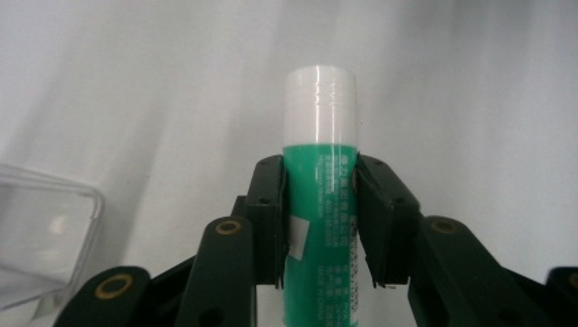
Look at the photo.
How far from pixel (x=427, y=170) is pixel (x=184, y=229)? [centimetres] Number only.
11.4

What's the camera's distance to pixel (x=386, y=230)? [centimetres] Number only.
6.7

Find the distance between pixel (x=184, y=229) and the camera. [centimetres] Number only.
13.3

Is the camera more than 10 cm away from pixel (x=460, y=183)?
yes

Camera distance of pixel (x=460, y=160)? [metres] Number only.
0.136

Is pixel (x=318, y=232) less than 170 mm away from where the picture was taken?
yes

